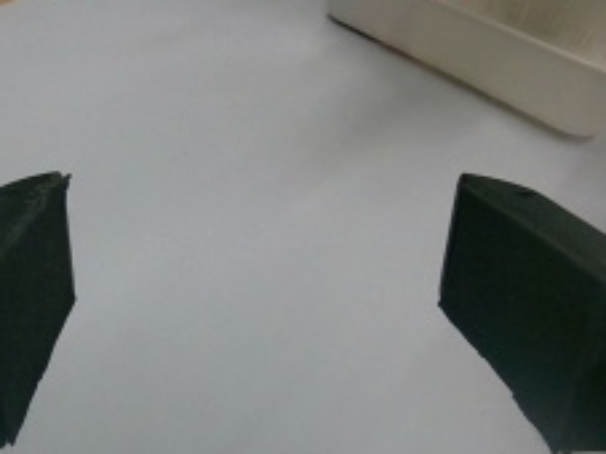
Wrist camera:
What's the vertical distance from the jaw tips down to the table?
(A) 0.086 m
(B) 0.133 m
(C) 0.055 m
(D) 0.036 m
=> (B)
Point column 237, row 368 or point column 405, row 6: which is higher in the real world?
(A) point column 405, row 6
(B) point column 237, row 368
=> (A)
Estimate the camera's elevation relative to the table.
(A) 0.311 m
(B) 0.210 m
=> (B)
